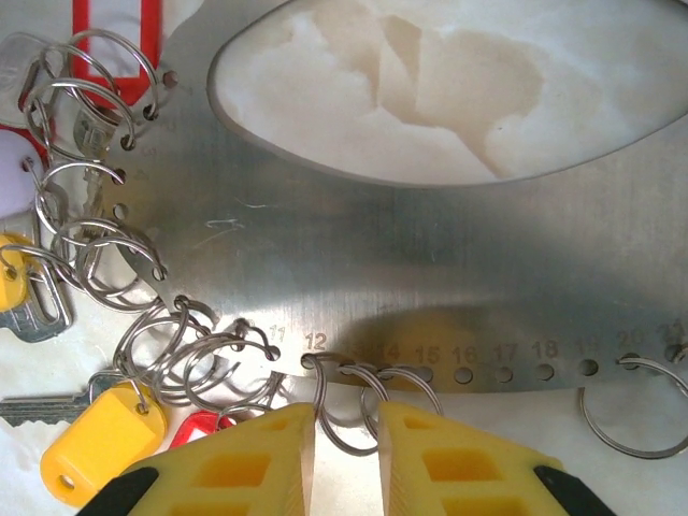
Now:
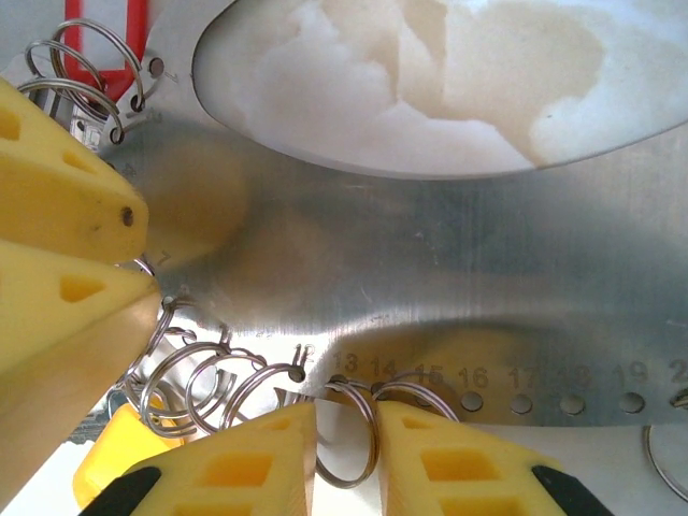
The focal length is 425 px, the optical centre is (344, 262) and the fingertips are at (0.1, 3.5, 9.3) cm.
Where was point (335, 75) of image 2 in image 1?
[323, 79]
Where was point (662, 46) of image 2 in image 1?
[584, 81]
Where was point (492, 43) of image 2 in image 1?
[457, 65]
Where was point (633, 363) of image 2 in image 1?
[589, 336]
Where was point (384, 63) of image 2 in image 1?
[366, 73]
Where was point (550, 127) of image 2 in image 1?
[501, 137]
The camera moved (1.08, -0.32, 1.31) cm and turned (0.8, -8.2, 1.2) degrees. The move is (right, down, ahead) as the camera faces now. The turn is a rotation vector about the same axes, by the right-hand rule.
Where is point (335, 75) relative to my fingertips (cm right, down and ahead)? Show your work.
Match in image 1: (323, 79)
Lens distortion: small
With the camera's turn undone = (323, 79) rotated by (-0.8, 8.2, -1.2) degrees = (380, 85)
Parallax in x = 380 − 335 = 45 px
Pixels from centre = 380 − 344 = 36 px
Depth = (focal length × move right − pixels from centre × move ahead) ÷ parallax = (425 × 1.08 − 36 × 1.31) ÷ 45 = (459 − 47.16) ÷ 45 = 411.84 ÷ 45 = 9.2 cm
Right of the camera = (x − centre x) × depth ÷ focal length = (335 − 344) × 9.2 ÷ 425 = -0.2 cm
Down from the camera = (y − centre y) × depth ÷ focal length = (75 − 262) × 9.2 ÷ 425 = -4.0 cm
Offset = (right, down, depth) − fingertips = (-0.2, -4.0, 9.2) − (0.1, 3.5, 9.3) = (-0.3, -7.5, -0.1) cm
Between the fingers? no
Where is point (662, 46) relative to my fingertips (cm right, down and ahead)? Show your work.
Match in image 1: (584, 81)
Lens distortion: small
With the camera's turn undone = (584, 81) rotated by (-0.8, 8.2, -1.2) degrees = (666, 64)
Parallax in y = 64 − 46 = 18 px
Pixels from centre = 64 − 262 = -198 px
Depth = (focal length × move down − pixels from centre × move ahead) ÷ parallax = (425 × (-0.32) − (-198) × 1.31) ÷ 18 = (-136 − (-259.38)) ÷ 18 = 123.38 ÷ 18 = 6.9 cm
Right of the camera = (x − centre x) × depth ÷ focal length = (662 − 344) × 6.9 ÷ 425 = 5.2 cm
Down from the camera = (y − centre y) × depth ÷ focal length = (46 − 262) × 6.9 ÷ 425 = -3.5 cm
Offset = (right, down, depth) − fingertips = (5.2, -3.5, 6.9) − (0.1, 3.5, 9.3) = (5.1, -7.0, -2.4) cm
Between the fingers? no
